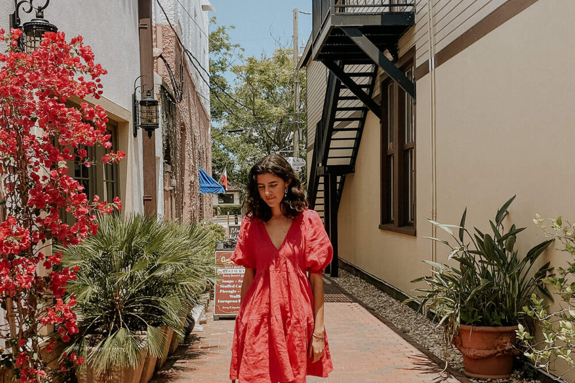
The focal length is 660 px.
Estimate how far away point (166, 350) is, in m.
5.949
